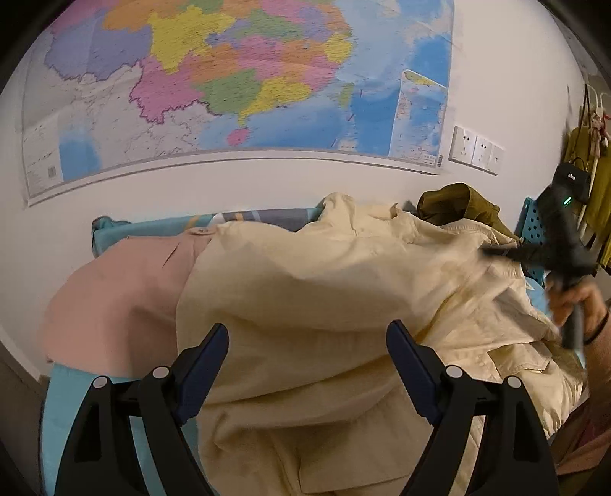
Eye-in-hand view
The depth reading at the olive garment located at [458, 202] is 376 mm.
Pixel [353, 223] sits 408 mm from the camera.
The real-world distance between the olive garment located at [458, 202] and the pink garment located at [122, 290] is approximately 566 mm.
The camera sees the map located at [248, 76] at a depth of 278 mm.
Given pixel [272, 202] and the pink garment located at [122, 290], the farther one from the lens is pixel [272, 202].
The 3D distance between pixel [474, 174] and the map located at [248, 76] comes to 572 mm.
